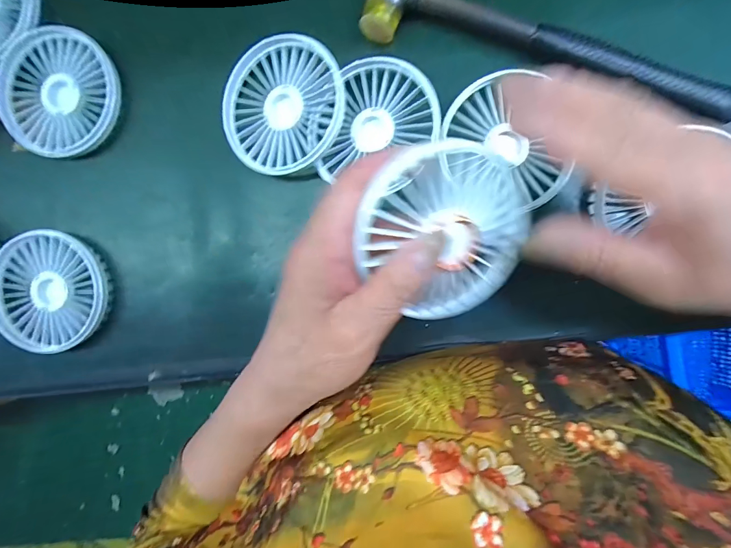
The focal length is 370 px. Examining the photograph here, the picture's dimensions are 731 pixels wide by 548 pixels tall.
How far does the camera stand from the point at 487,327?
28.3 centimetres

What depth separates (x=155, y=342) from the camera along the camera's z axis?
28.4 centimetres

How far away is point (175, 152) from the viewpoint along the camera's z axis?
0.285 metres

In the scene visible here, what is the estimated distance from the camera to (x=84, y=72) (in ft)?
0.942

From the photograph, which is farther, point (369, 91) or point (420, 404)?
point (369, 91)

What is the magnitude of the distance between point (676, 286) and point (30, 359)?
0.408 meters

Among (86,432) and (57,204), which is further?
(86,432)

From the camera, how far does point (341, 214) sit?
16.4cm

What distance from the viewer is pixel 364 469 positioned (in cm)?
17.0

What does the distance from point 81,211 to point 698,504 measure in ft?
1.329

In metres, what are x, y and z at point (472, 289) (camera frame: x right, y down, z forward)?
(0.058, 0.009, 0.201)

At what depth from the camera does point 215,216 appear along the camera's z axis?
27.8cm

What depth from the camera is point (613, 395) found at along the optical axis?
18.0 cm

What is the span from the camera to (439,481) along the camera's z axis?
15.6cm

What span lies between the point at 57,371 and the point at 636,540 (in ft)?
1.225

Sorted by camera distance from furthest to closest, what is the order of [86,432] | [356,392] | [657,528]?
[86,432]
[356,392]
[657,528]

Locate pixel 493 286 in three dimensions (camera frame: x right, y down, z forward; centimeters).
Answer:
(6.9, 0.7, 20.1)

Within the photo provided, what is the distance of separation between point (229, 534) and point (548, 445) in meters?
0.163

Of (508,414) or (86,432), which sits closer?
(508,414)

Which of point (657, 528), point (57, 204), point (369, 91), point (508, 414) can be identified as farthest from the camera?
point (57, 204)

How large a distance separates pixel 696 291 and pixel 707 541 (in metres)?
0.094

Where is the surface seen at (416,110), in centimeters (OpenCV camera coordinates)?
(3.4, -10.7, 24.8)

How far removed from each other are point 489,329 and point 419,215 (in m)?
0.139
